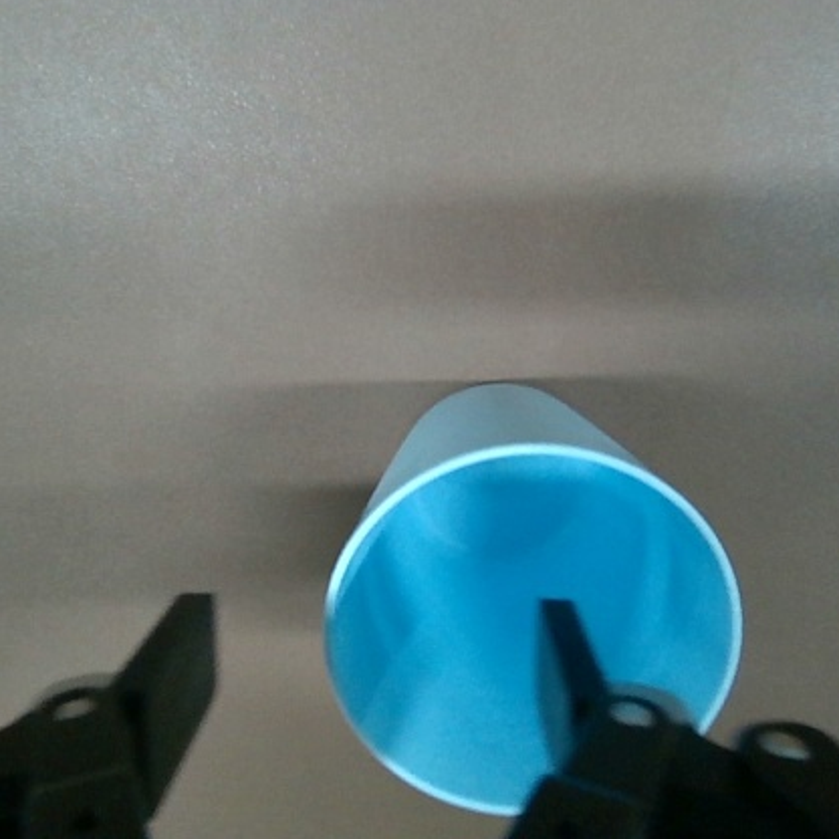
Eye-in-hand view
- Looking at this frame, should the TCP go left to align with the paler blue cup at pixel 509,505?
- nope
- Would the paler blue cup at pixel 509,505 remain out ahead of the end effector after it moves 5 centimeters forward?
- yep
